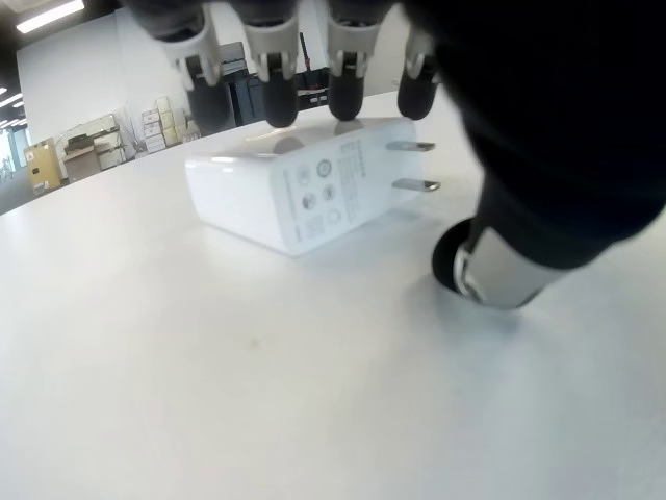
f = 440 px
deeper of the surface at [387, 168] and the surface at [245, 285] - the surface at [387, 168]
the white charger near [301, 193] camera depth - 11.7 centimeters
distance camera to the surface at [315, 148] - 11.6 centimeters
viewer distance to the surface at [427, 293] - 9.3 centimeters
